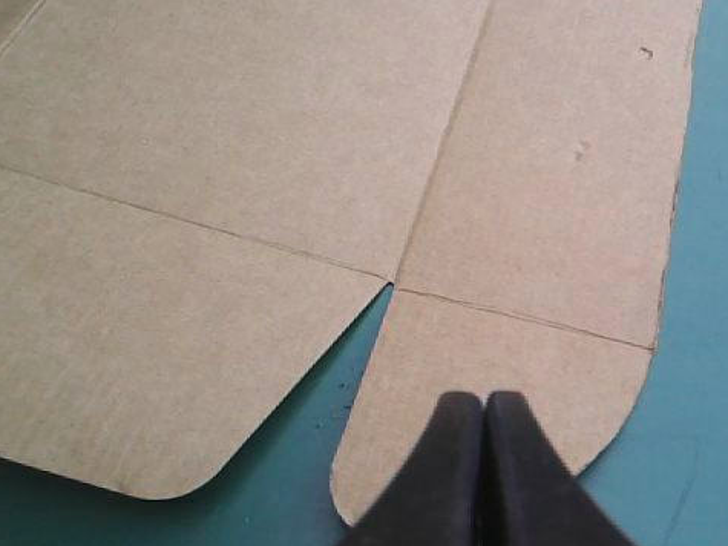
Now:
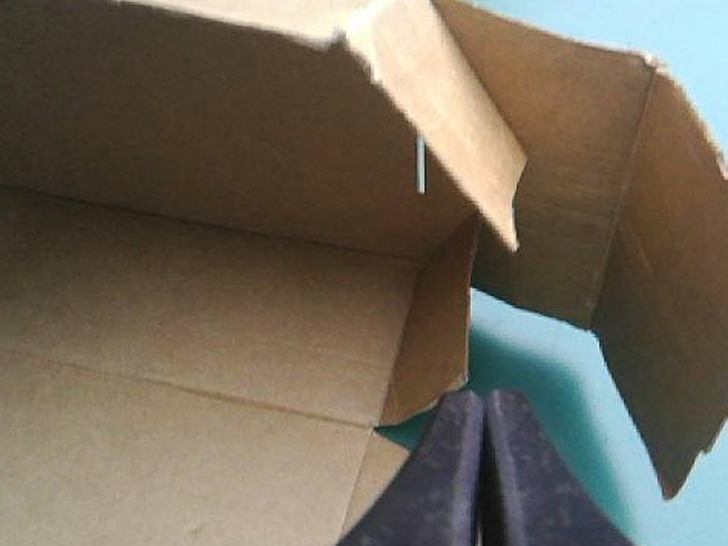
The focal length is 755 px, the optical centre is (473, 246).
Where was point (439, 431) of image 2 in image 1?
on the gripper
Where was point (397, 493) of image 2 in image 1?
on the gripper
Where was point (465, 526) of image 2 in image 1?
on the gripper
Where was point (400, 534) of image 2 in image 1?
on the gripper
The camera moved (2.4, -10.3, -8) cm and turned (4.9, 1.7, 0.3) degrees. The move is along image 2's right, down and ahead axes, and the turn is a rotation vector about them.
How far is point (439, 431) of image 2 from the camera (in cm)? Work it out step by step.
In image 1: it moves with the camera, so can't triangulate
Estimated depth ≈ 10.2 cm
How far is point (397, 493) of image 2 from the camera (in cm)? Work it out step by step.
In image 1: it moves with the camera, so can't triangulate
Estimated depth ≈ 8.7 cm
